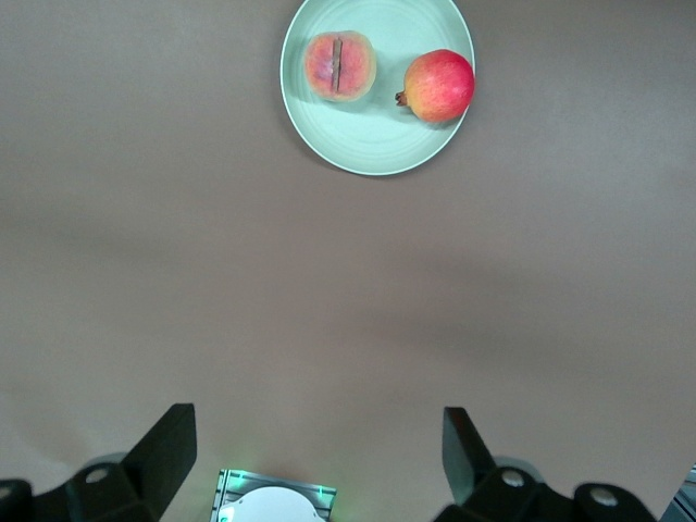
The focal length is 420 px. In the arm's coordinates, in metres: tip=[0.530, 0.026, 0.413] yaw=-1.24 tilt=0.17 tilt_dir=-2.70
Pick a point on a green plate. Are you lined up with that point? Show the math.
Green plate: at (375, 141)
Spot straight below the gripper: (333, 220)
Error right in the picture: about 0.056 m
Error up in the picture: about 0.101 m
Picture right, in the arm's axes = (cos(yaw), sin(yaw)) = (cos(-1.24), sin(-1.24)) = (0.325, -0.946)
Picture up, in the arm's axes = (-sin(yaw), cos(yaw)) = (0.946, 0.325)
Move = error right * picture right + error up * picture up = 0.056 * (0.325, -0.946) + 0.101 * (0.946, 0.325) = (0.114, -0.020) m
Target = tip + move = (0.530, 0.026) + (0.114, -0.020) = (0.644, 0.006) m
Length of the move = sqrt(0.114^2 + (-0.020)^2) = 0.116 m
Lined up (within 0.02 m)? 0.116 >= 0.02, so no
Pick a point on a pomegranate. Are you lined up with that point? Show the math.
Pomegranate: at (440, 85)
Spot straight below the gripper: (333, 220)
Error right in the picture: about 0.118 m
Error up in the picture: about 0.159 m
Picture right, in the arm's axes = (cos(yaw), sin(yaw)) = (cos(-1.24), sin(-1.24)) = (0.325, -0.946)
Picture up, in the arm's axes = (-sin(yaw), cos(yaw)) = (0.946, 0.325)
Move = error right * picture right + error up * picture up = 0.118 * (0.325, -0.946) + 0.159 * (0.946, 0.325) = (0.189, -0.060) m
Target = tip + move = (0.530, 0.026) + (0.189, -0.060) = (0.719, -0.034) m
Length of the move = sqrt(0.189^2 + (-0.060)^2) = 0.198 m
Lined up (within 0.02 m)? 0.198 >= 0.02, so no
